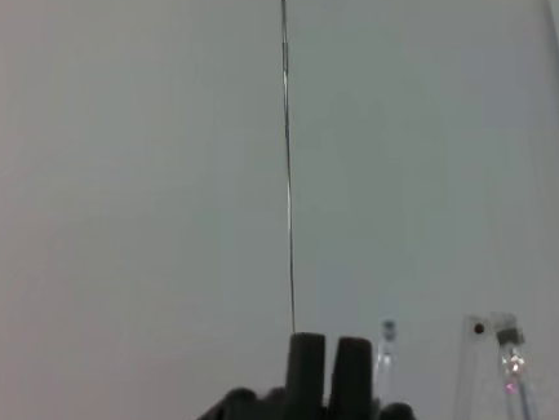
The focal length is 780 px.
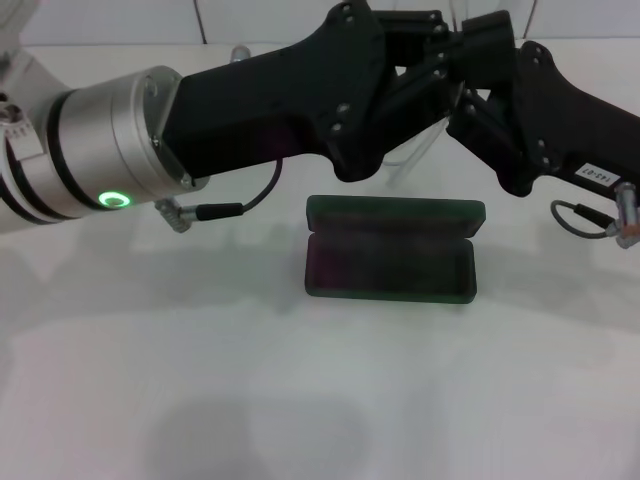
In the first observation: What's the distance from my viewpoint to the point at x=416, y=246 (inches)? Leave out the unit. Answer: 35.7
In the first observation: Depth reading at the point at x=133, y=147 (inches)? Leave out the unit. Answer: 36.1
